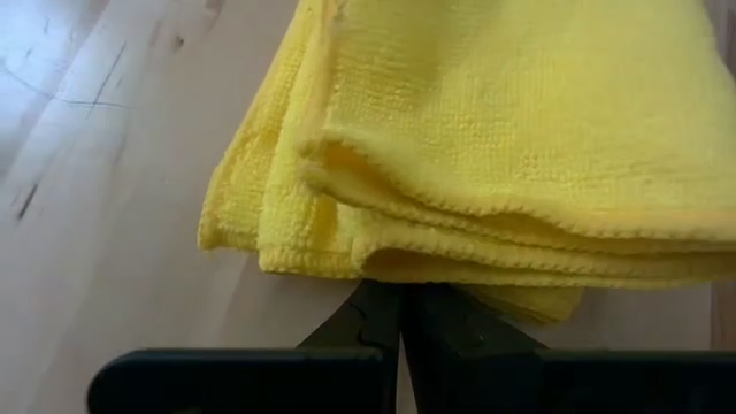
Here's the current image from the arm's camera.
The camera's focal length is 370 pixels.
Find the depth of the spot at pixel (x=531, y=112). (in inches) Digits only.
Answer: 3
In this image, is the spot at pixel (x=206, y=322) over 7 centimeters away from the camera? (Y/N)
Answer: Y
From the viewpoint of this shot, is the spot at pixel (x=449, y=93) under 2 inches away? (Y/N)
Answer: N
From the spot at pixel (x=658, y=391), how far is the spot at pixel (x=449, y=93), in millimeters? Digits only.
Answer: 61
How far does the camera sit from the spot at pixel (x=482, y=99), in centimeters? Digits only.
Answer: 8
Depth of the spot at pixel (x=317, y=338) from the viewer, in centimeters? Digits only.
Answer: 6
